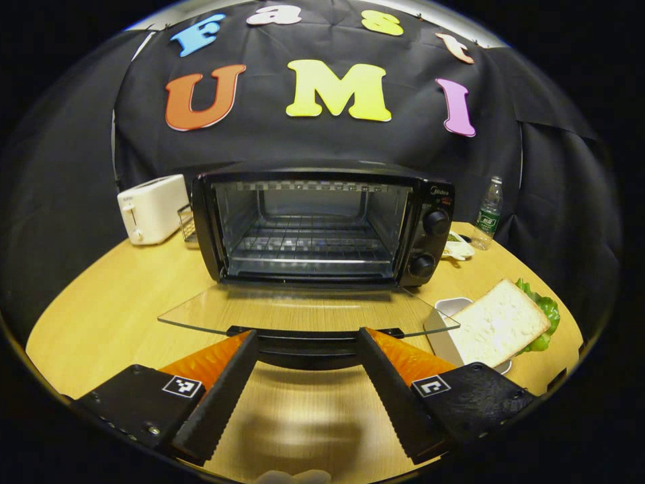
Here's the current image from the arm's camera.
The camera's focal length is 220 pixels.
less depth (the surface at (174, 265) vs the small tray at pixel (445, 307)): small tray at pixel (445, 307)
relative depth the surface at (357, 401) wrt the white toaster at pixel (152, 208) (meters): -0.21
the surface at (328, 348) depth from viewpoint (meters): 0.14
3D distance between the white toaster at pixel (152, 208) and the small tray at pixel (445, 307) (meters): 0.58
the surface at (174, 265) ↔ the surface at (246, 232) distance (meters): 0.16
